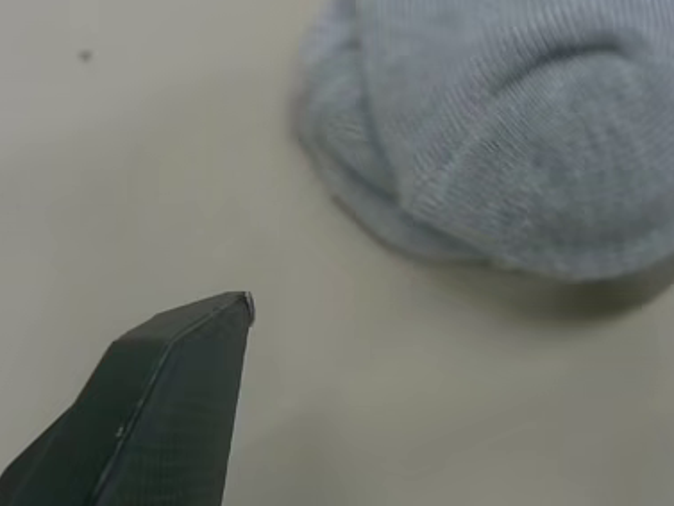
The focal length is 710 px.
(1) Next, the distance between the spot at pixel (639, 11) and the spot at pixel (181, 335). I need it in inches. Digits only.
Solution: 2.9
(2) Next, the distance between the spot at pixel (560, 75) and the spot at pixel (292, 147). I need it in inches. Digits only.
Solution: 2.2
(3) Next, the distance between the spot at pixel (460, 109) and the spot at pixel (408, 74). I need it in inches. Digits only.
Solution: 0.6
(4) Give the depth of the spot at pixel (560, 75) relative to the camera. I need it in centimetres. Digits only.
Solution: 9.4
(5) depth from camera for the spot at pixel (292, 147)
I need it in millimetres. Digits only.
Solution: 134
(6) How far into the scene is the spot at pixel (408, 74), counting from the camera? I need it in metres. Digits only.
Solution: 0.112
